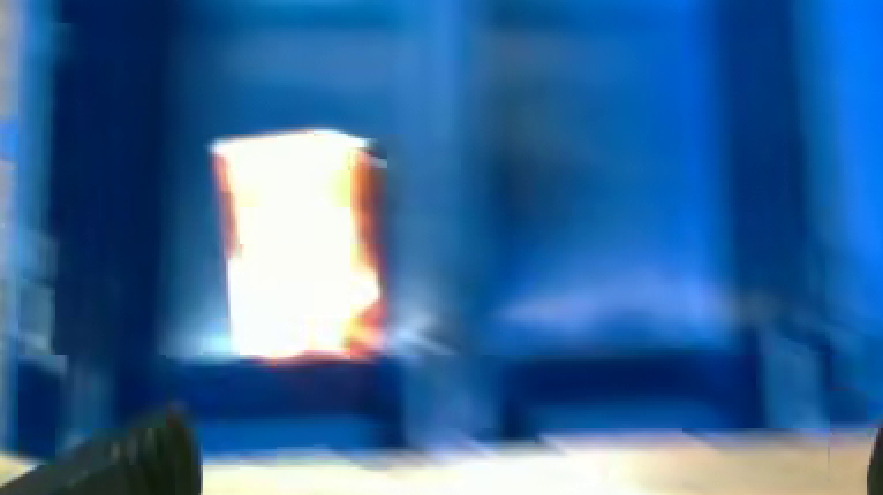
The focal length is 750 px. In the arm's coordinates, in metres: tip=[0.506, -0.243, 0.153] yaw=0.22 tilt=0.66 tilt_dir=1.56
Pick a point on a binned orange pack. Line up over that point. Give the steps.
Binned orange pack: at (293, 252)
Spot straight below the gripper: (479, 394)
Offset right in the picture ~ -0.051 m
Offset up in the picture ~ 0.034 m
Picture right, in the arm's axes = (cos(yaw), sin(yaw)) = (cos(0.22), sin(0.22)) = (0.976, 0.218)
Picture up, in the arm's axes = (-sin(yaw), cos(yaw)) = (-0.218, 0.976)
Move = offset right * picture right + offset up * picture up = -0.051 * (0.976, 0.218) + 0.034 * (-0.218, 0.976) = (-0.057, 0.022) m
Target = tip + move = (0.506, -0.243) + (-0.057, 0.022) = (0.449, -0.221) m
Distance to move = sqrt((-0.057)**2 + 0.022**2) = 0.061 m
Lined up before moving (within 0.02 m)? 0.061 >= 0.02, so no
